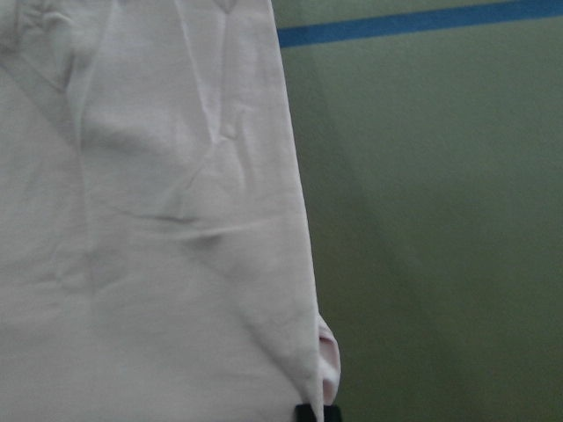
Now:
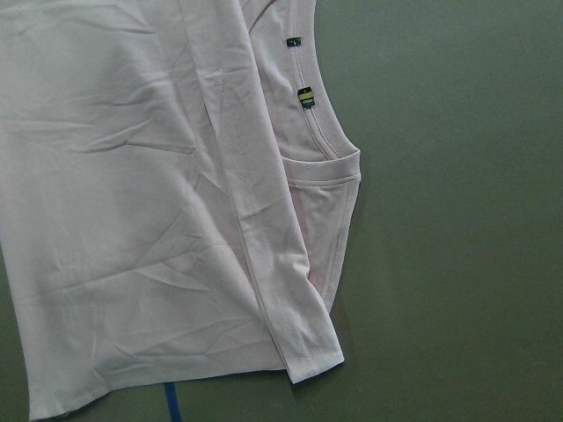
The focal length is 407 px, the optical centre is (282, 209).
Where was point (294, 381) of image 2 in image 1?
out of view
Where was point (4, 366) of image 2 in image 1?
out of view
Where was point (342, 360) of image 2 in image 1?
out of view
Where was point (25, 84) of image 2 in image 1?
out of view
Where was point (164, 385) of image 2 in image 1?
out of view
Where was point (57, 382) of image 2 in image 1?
out of view
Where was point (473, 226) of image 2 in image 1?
out of view
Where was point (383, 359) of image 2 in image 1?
out of view
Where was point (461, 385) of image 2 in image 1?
out of view
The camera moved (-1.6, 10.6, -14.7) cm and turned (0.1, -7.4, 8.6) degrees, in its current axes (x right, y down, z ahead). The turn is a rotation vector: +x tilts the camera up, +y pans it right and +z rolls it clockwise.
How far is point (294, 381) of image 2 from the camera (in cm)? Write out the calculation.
Match in image 1: out of view, so can't triangulate
Depth by eye ≈ 33.8 cm
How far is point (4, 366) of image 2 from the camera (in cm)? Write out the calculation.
Match in image 1: out of view, so can't triangulate
Depth by eye ≈ 39.6 cm
